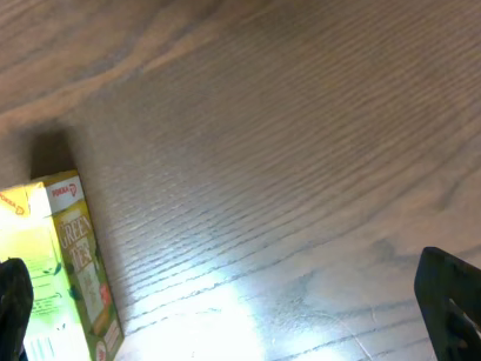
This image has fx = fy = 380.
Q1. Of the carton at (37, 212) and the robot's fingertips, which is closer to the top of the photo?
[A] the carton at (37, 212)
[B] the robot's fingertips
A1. [A]

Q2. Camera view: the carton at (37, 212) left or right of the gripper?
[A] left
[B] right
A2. [A]

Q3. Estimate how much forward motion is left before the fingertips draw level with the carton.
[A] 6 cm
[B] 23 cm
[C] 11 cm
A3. [C]

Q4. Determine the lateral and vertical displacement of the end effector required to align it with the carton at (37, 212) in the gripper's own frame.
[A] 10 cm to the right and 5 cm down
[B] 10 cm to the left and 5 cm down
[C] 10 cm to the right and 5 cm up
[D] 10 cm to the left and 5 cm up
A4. [B]

